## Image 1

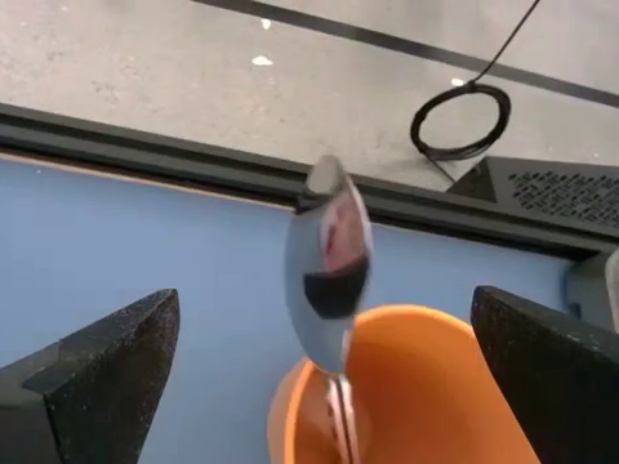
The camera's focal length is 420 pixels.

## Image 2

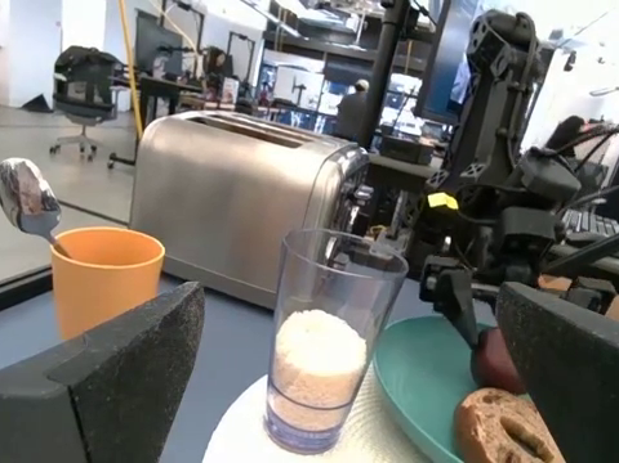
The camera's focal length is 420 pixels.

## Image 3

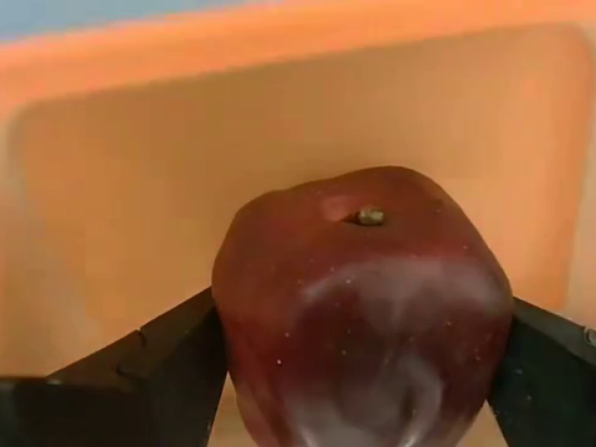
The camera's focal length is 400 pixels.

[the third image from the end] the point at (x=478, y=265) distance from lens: 253 mm
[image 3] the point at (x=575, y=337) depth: 68 mm
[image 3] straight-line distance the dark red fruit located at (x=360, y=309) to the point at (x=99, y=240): 91 mm
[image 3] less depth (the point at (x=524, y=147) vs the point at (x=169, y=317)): the point at (x=169, y=317)
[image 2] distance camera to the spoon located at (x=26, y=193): 279 mm
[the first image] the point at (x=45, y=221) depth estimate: 201 mm
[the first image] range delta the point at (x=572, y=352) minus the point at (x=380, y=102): -1076 mm
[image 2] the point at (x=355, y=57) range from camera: 4055 mm
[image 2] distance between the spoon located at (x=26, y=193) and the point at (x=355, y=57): 4180 mm
